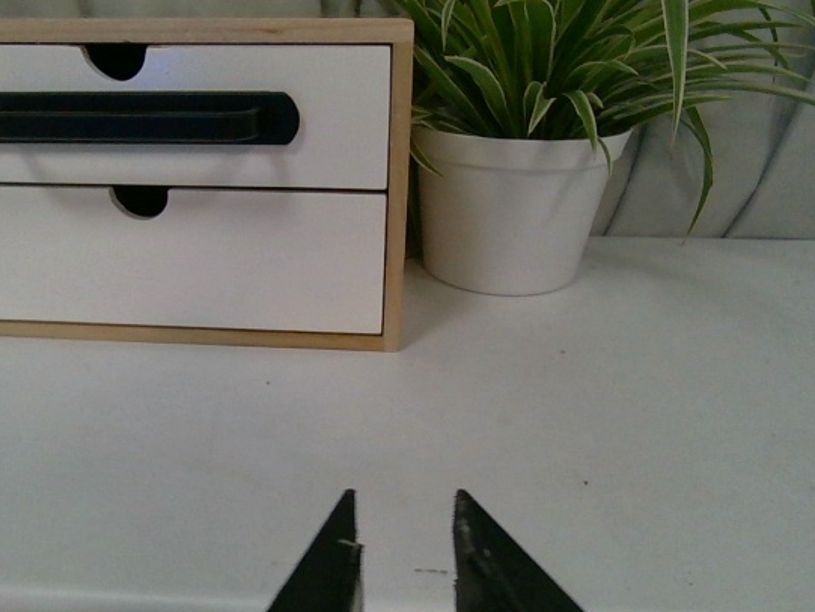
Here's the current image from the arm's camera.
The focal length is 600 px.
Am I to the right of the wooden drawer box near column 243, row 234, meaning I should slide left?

yes

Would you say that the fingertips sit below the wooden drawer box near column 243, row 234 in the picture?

yes

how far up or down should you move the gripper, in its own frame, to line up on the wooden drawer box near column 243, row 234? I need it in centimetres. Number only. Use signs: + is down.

5.1

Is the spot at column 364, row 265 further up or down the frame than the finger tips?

up

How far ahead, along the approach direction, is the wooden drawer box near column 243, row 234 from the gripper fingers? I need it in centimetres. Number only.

30.8

